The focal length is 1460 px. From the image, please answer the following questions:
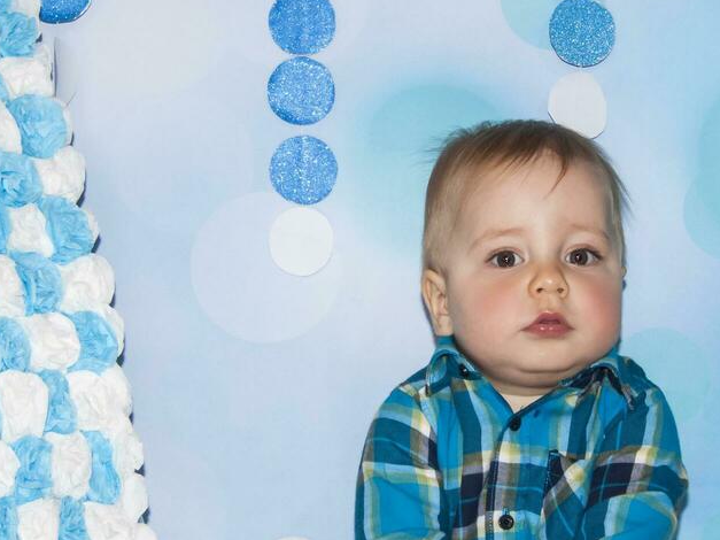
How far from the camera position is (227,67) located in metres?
2.39

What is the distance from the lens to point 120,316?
2179 mm

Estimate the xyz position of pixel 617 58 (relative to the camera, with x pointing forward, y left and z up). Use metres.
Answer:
(2.34, -0.41, 0.34)

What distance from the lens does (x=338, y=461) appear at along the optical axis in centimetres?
236

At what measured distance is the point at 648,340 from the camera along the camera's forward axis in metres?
2.33

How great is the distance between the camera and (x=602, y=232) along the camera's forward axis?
198 cm

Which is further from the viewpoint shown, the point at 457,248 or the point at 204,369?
the point at 204,369

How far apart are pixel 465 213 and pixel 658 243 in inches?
18.7

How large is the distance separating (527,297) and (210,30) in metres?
0.78

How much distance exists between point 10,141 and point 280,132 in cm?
47

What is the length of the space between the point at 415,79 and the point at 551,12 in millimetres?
245

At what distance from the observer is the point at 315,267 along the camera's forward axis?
2.37m

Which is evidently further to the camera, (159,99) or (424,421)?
(159,99)

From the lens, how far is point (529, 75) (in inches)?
92.6

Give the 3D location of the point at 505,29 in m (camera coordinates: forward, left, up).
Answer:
(2.36, -0.24, 0.39)

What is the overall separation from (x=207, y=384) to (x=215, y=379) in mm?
15

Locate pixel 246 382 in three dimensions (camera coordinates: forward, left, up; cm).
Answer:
(238, 18, -18)

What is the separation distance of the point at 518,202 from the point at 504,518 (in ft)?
1.39

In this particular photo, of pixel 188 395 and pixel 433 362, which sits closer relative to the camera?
pixel 433 362

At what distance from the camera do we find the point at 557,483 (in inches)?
76.5

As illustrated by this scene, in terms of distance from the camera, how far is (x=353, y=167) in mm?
2372
